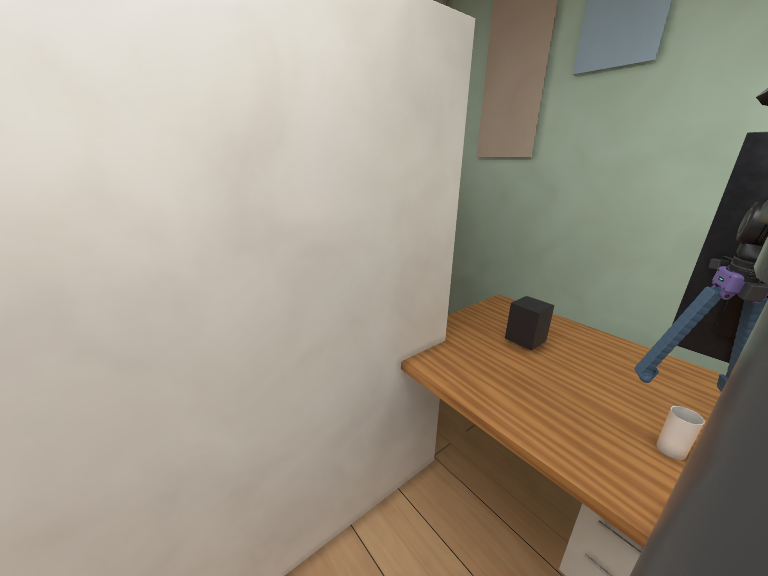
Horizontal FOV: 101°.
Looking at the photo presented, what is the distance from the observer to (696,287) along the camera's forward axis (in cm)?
81.6

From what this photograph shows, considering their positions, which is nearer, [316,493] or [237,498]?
[237,498]

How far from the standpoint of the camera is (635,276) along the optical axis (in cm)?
166.8

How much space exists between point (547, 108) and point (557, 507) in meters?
2.094

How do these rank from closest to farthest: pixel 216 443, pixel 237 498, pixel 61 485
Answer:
pixel 61 485 < pixel 216 443 < pixel 237 498

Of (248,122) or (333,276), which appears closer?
(248,122)

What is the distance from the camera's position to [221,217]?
2.419ft

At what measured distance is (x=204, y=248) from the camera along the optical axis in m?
0.735

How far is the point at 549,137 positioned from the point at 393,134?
1347 mm

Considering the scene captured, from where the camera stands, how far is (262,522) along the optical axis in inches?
43.30

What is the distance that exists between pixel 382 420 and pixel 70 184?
1213mm

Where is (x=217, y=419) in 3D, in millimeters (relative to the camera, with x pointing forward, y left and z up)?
(882, 461, -364)

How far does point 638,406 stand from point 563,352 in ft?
1.101

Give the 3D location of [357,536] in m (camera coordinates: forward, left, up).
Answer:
(1.391, 0.116, -1.085)

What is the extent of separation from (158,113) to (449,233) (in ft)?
3.122

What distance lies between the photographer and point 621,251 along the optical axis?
5.552ft

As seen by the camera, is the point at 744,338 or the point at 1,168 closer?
the point at 1,168

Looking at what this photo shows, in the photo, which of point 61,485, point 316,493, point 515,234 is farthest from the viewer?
point 515,234

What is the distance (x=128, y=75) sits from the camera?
1.885 feet

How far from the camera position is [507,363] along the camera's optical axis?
1301 mm

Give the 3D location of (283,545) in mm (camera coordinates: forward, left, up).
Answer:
(1200, 379, -971)

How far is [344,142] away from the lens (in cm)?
86.9

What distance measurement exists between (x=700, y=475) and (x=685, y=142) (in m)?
1.988
